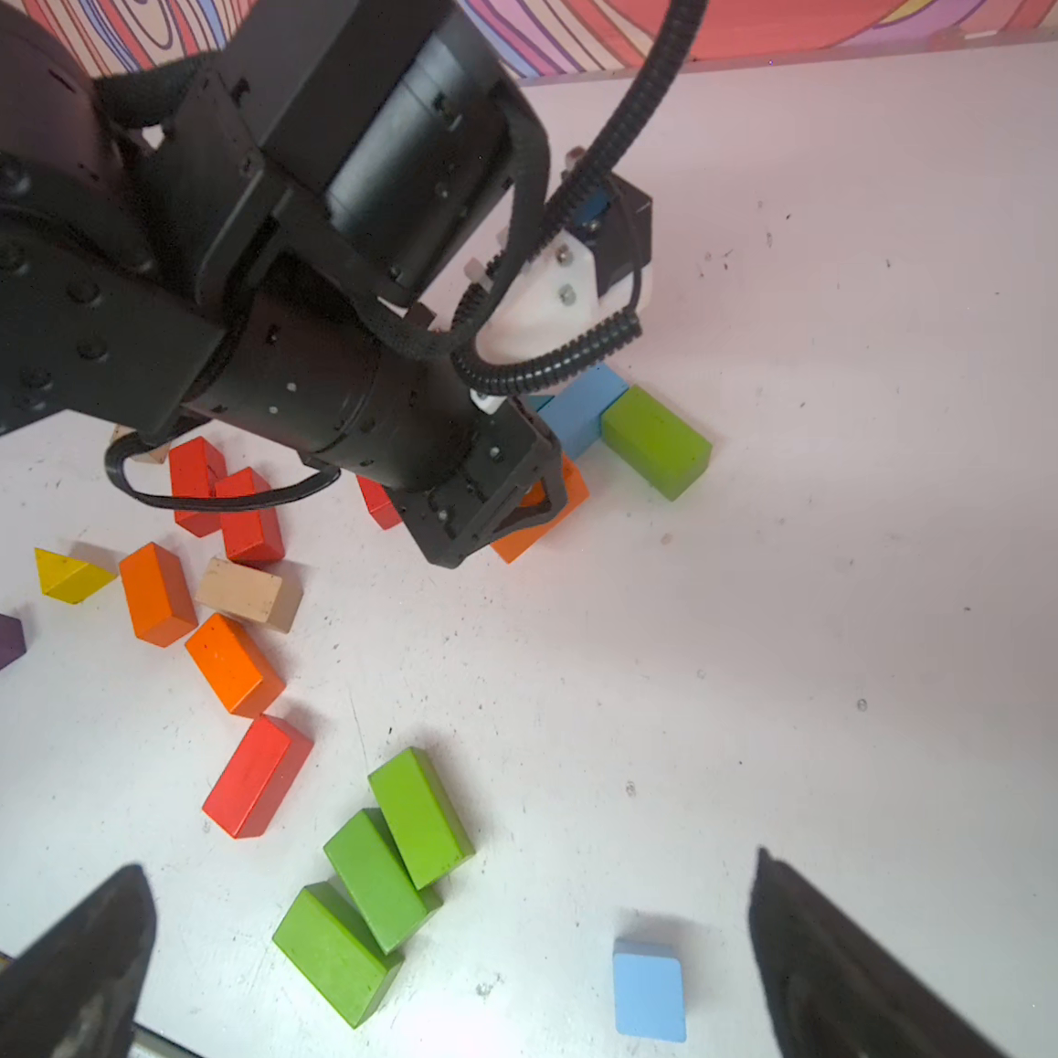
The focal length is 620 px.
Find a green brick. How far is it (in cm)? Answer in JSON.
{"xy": [665, 450], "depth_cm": 36.9}
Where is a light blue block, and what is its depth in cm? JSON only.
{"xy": [647, 968], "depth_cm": 28.2}
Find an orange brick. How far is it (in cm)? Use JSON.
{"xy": [160, 603], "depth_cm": 41.1}
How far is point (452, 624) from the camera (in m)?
0.39
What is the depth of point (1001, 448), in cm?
35.9
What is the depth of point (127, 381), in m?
0.16
